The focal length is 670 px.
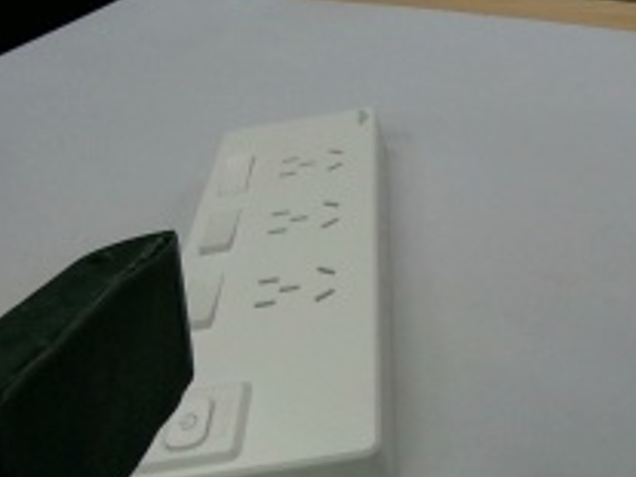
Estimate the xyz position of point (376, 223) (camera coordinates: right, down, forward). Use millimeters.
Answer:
(25, -7, 282)

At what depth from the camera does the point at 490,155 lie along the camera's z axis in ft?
1.118

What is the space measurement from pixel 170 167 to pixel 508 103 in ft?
0.664

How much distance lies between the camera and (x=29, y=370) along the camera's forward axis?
6.8cm

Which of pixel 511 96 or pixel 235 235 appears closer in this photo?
pixel 235 235

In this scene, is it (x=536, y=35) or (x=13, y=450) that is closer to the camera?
(x=13, y=450)

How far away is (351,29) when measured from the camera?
52.0 centimetres

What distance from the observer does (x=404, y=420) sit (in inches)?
9.11

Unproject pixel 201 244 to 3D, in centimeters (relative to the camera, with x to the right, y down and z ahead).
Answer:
(-4.8, 0.2, 30.0)

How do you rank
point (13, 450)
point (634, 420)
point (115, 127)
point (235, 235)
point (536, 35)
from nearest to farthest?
point (13, 450) < point (634, 420) < point (235, 235) < point (536, 35) < point (115, 127)

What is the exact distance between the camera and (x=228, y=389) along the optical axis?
0.231 metres

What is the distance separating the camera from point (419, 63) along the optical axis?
0.447 metres

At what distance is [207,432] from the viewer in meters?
0.218

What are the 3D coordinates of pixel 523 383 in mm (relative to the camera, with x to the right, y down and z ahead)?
(72, 51, 228)

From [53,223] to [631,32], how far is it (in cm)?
37.1

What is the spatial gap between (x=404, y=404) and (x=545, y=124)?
19.0 cm

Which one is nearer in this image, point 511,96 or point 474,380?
point 474,380

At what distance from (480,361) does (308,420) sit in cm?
6.8

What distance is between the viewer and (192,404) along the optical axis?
22.8 cm

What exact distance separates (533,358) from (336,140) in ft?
0.521

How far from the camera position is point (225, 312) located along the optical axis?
264 mm

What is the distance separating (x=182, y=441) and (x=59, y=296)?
14.8cm

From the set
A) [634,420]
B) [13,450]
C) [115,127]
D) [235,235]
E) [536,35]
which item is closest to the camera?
[13,450]
